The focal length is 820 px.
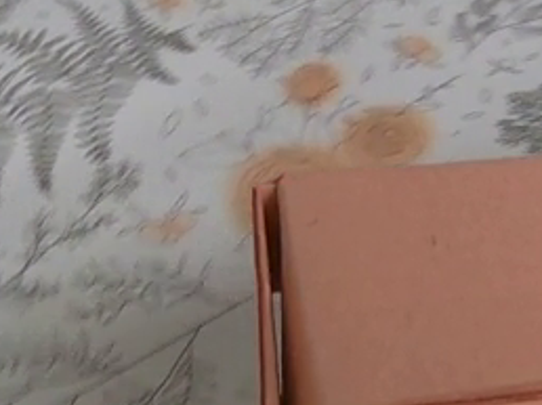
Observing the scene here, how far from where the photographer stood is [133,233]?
0.885ft

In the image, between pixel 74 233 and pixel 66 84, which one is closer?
pixel 74 233

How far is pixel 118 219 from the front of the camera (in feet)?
0.898

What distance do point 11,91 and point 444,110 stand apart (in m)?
0.164

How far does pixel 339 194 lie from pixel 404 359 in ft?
0.078

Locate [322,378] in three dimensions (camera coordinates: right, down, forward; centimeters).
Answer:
(0.5, 1.5, 7.2)

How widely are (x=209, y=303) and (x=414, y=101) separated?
0.112 meters

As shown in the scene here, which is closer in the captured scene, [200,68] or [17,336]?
[17,336]

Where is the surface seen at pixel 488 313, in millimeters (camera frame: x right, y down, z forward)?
(20, 10, 76)

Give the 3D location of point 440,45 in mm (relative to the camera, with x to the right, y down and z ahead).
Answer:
(67, -62, 323)

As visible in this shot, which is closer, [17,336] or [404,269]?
[404,269]

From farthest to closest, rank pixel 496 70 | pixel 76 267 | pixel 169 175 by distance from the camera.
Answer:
pixel 496 70 > pixel 169 175 > pixel 76 267

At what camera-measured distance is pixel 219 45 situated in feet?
1.076

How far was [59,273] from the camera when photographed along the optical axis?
0.260 meters

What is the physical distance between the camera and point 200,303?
0.252m

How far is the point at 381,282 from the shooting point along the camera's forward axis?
0.263 ft

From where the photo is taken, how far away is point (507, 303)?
0.252 ft

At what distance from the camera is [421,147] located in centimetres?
28.9

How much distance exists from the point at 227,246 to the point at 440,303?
190mm

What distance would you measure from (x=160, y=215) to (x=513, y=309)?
20.6 cm

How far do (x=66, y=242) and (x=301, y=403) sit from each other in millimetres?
206

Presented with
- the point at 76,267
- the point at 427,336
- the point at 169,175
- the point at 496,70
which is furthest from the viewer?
the point at 496,70

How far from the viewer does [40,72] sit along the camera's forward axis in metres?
0.322
